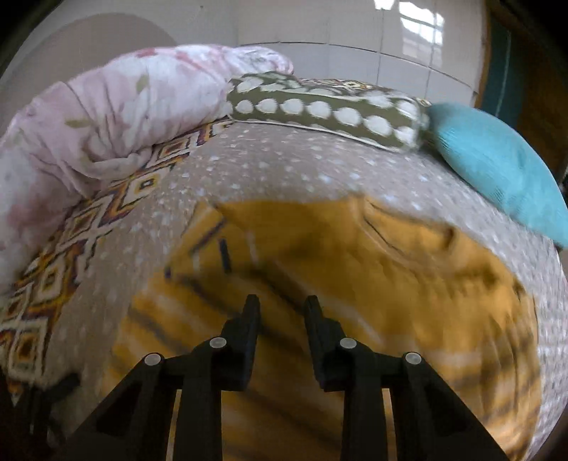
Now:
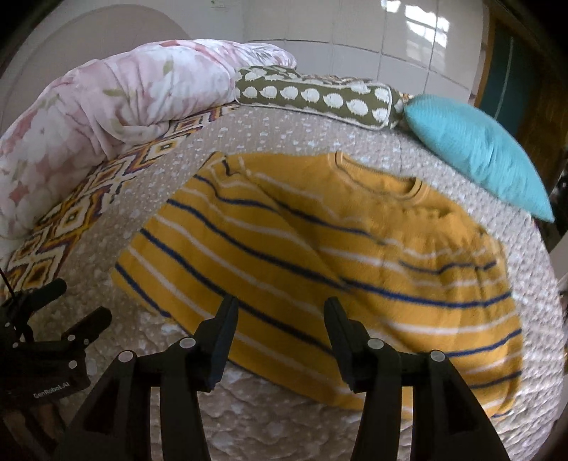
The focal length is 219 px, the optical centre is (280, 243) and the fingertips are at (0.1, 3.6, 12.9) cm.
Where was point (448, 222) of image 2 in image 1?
[495, 296]
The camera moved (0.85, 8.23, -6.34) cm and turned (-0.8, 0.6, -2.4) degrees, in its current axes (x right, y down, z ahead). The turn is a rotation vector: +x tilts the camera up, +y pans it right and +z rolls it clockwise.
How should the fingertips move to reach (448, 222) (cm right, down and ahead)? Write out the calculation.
In image 1: (495, 296)
Lens distortion: too large to triangulate
Depth by eye ≈ 20.0 cm
Right of the camera ≈ 19.8 cm
Down from the camera ≈ -2.5 cm
From the fingertips = (right, down, depth) - fingertips = (19.8, -2.5, 20.0) - (0.1, 3.6, 12.9) = (19.7, -6.1, 7.1) cm
Between the fingers? no
